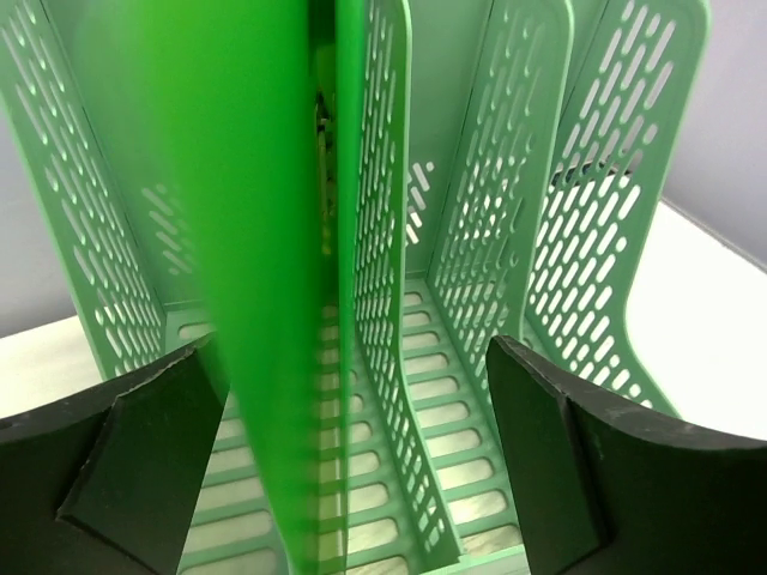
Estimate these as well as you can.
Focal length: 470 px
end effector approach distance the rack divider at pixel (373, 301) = 12 centimetres
